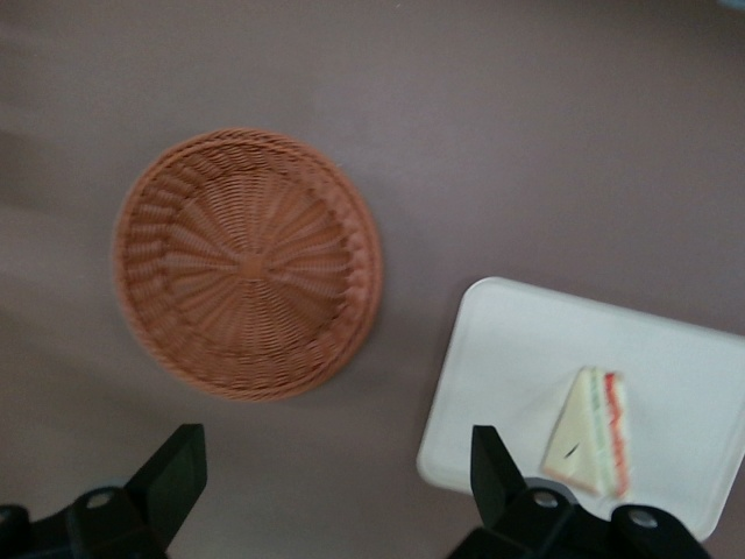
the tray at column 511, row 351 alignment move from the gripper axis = right 176 millimetres, then down 87 millimetres
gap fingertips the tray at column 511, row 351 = 412 millimetres
